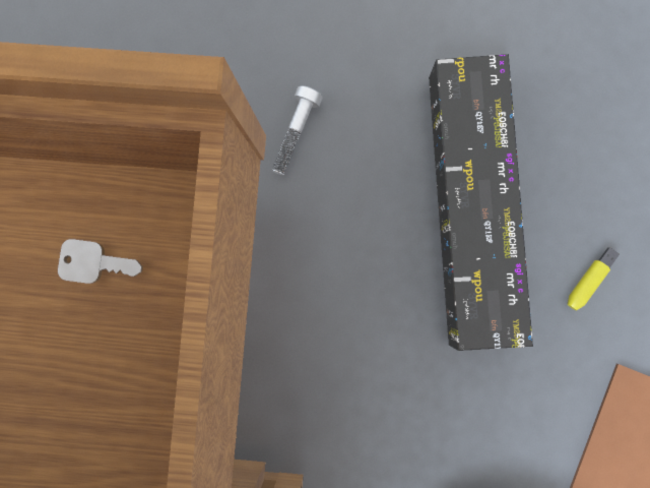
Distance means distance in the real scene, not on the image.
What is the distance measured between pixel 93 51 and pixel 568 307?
0.354 m

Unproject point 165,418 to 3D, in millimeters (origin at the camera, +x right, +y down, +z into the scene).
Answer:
(-75, 82, 290)

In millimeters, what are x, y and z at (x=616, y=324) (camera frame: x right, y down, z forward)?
(203, 56, 428)

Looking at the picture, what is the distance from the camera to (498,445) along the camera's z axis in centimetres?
42.5

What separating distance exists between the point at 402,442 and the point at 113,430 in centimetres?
21.2

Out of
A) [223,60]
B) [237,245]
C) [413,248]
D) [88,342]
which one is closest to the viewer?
[223,60]

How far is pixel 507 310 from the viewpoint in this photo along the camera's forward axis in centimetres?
39.4

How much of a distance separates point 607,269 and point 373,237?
0.162 metres

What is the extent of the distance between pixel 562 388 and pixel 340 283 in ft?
0.557

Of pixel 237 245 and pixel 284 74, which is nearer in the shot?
pixel 237 245

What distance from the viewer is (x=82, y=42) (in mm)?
455

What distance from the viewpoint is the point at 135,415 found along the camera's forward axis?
0.291 meters

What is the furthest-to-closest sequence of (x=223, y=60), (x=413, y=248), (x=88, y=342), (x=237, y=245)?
(x=413, y=248)
(x=88, y=342)
(x=237, y=245)
(x=223, y=60)

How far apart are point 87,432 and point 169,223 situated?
4.17 inches

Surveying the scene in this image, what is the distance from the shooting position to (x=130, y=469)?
0.289 m

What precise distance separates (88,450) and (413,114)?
0.985 feet

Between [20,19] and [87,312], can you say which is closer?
[87,312]

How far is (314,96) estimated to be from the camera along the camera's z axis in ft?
1.404

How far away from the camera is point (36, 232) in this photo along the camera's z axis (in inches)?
11.75

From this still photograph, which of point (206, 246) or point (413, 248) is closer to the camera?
point (206, 246)

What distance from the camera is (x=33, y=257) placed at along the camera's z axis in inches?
11.72

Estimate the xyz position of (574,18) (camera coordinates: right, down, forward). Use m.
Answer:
(0.180, -0.162, 0.443)

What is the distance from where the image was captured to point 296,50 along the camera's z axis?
449mm
